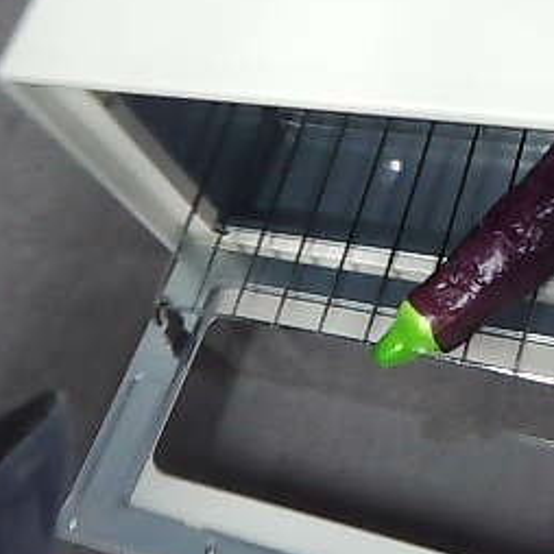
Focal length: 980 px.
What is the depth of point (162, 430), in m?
0.495
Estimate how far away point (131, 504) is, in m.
0.471
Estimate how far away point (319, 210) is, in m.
0.538
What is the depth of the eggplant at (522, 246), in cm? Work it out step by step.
True size ~ 3.7 cm
Edge pixels: (491, 210), (549, 278)
Size in pixels = sqrt((549 - 491)**2 + (278 - 210)**2) = 89 px
Depth = focal length * true size / size in pixels = 980 * 3.7 / 89 = 40.7 cm
